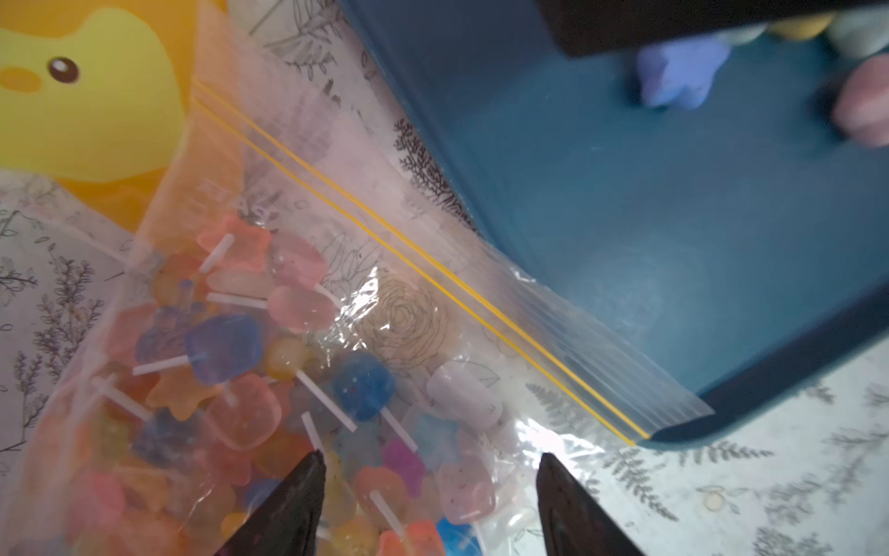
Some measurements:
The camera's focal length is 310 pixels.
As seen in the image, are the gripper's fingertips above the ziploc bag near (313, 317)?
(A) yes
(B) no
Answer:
B
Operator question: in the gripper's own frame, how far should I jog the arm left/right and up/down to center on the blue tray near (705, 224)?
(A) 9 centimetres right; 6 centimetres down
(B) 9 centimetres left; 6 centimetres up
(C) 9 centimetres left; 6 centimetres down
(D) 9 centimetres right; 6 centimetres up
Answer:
D
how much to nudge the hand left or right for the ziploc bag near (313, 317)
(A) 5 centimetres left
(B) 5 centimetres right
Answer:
A
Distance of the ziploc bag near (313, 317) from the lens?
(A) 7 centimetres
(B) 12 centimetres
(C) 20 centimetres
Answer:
B
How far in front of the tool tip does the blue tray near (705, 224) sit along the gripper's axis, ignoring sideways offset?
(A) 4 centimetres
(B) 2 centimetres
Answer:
A
